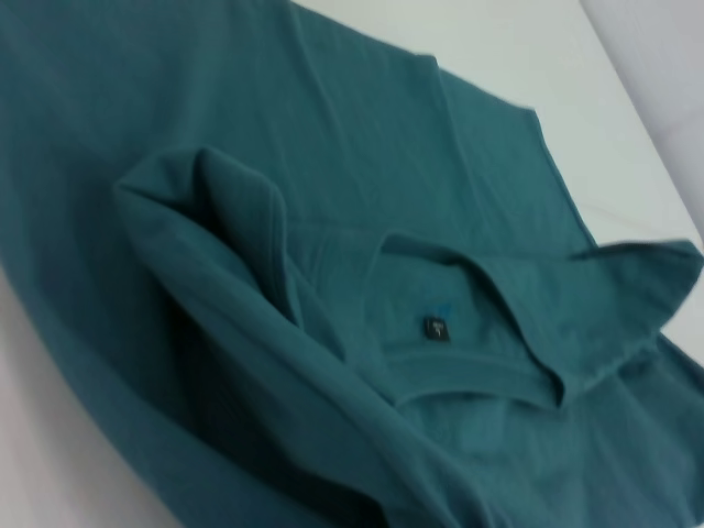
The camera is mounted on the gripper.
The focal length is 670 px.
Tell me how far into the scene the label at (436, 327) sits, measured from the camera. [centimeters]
38 cm.
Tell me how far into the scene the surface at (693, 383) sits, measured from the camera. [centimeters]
58 cm.
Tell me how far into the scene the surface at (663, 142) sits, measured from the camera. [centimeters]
95 cm.
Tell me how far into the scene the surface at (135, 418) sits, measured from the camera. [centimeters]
23 cm.
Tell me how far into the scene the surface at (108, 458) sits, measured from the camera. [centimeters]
23 cm.
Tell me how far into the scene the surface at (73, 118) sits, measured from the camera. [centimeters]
28 cm.
